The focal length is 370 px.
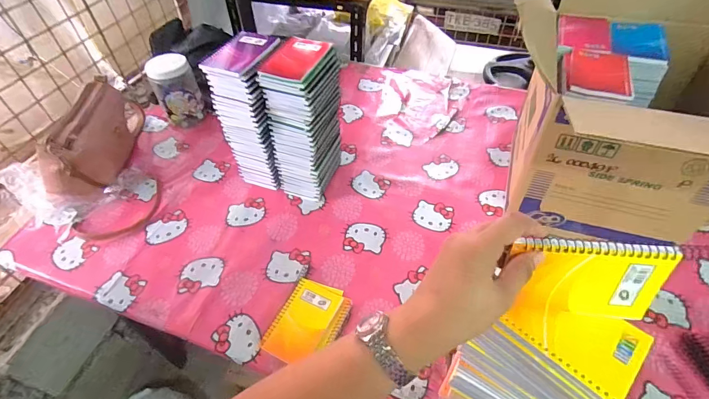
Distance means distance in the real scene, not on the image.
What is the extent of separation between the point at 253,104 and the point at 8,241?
22.29 inches

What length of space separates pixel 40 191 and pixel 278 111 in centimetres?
53.3

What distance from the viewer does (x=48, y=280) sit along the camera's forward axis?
0.693 metres

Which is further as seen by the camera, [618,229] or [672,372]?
[618,229]

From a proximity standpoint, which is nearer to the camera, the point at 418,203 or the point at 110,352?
the point at 418,203

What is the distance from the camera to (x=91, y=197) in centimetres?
76.7

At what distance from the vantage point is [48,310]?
860 mm

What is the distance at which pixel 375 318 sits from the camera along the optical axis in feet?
0.993

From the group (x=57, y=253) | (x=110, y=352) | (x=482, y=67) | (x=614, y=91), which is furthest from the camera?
(x=482, y=67)

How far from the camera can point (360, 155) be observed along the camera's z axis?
2.893 ft

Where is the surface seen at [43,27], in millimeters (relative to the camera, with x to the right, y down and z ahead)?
(-654, -361, 784)

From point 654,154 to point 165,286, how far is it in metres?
0.808

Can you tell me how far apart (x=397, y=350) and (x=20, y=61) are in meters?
0.929

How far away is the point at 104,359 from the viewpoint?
1029 millimetres

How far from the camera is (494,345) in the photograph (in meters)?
0.379

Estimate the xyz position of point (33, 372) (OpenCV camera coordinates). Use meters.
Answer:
(-0.727, 0.391, 0.843)

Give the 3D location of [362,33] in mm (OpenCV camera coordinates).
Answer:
(25, -506, 1135)

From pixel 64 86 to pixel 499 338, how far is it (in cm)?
101.4

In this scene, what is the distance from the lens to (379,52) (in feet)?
4.238

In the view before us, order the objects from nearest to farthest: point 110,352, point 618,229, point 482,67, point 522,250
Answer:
point 522,250
point 618,229
point 110,352
point 482,67

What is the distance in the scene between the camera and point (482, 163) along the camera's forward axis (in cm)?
85.0

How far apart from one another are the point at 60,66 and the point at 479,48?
1671mm

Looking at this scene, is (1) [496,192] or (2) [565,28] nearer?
(2) [565,28]
